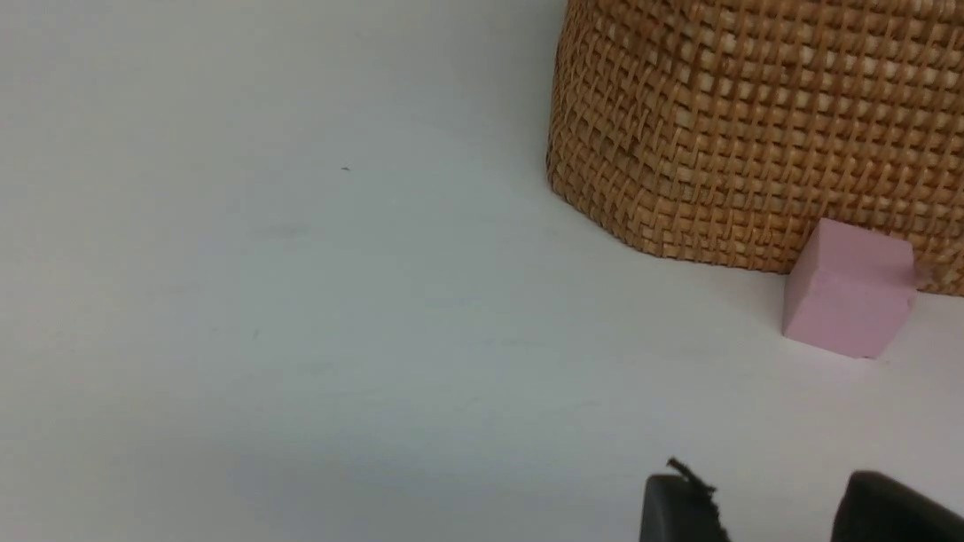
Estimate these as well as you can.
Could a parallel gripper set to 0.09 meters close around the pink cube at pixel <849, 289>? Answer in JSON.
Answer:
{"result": true}
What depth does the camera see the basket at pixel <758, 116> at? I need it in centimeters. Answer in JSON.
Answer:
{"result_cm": 27.9}
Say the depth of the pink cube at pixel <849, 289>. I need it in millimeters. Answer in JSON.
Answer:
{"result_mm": 284}
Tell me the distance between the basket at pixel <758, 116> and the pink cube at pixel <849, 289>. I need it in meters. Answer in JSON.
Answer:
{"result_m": 0.069}
